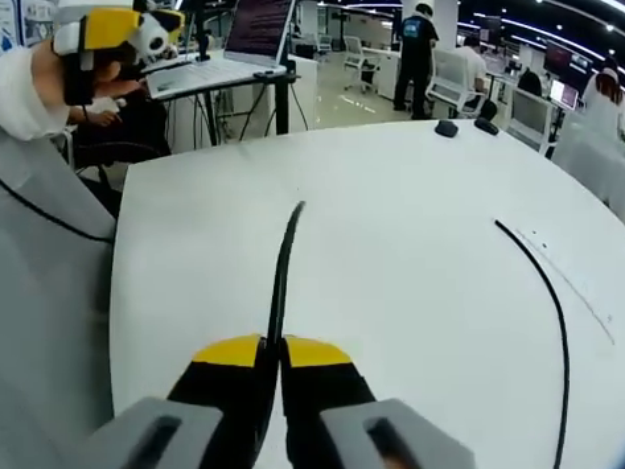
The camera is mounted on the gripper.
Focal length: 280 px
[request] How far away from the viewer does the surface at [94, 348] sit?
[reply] Roughly 0.199m.
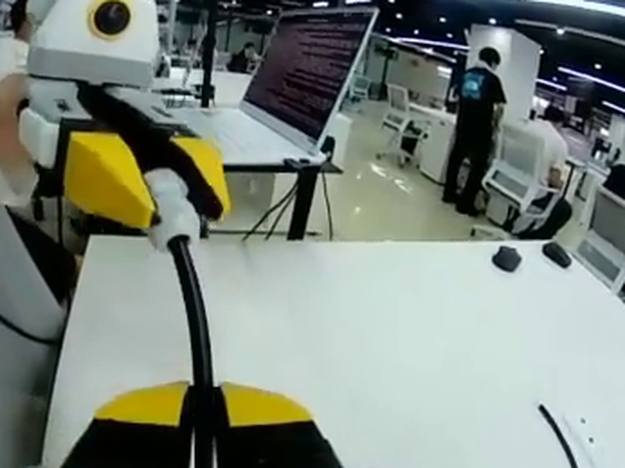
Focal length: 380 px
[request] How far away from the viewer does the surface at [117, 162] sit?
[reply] Roughly 0.119m.
